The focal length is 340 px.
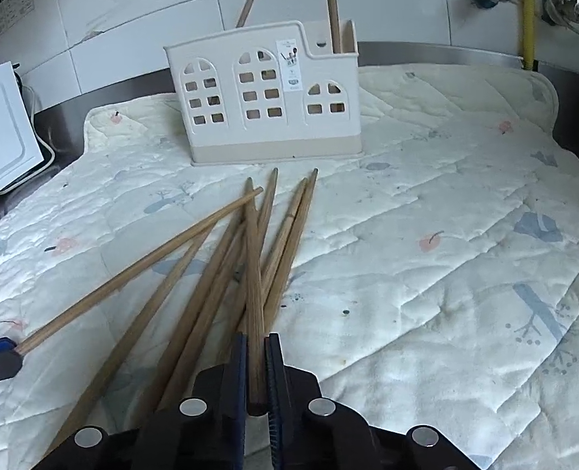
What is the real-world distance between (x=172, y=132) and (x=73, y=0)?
363 millimetres

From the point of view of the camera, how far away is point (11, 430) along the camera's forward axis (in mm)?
104

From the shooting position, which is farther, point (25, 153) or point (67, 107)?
point (67, 107)

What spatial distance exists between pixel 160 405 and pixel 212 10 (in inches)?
20.46

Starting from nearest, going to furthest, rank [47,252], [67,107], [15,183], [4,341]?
[4,341] < [47,252] < [15,183] < [67,107]

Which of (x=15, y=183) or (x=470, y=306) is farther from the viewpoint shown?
(x=15, y=183)

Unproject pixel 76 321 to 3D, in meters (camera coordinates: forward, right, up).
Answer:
(0.172, -0.130, -0.052)

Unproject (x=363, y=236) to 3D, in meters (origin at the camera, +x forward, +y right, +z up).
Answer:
(0.215, 0.048, -0.001)

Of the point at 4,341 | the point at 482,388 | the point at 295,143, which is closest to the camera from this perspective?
the point at 482,388

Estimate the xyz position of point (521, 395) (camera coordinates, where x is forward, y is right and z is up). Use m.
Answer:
(0.107, 0.102, -0.065)

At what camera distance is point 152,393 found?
12.8 centimetres

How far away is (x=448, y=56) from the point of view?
37.7cm

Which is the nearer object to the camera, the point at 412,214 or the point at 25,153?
the point at 412,214

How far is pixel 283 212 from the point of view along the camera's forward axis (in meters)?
0.251

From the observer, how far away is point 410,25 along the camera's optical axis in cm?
38.4

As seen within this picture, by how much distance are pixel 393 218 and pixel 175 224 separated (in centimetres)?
16.5

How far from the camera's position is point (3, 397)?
4.75 inches

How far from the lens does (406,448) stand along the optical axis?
0.064 meters

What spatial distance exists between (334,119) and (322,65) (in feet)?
0.180

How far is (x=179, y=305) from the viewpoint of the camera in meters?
0.178

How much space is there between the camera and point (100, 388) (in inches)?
5.14

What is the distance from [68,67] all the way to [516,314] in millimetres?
765

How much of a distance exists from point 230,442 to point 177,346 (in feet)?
0.308
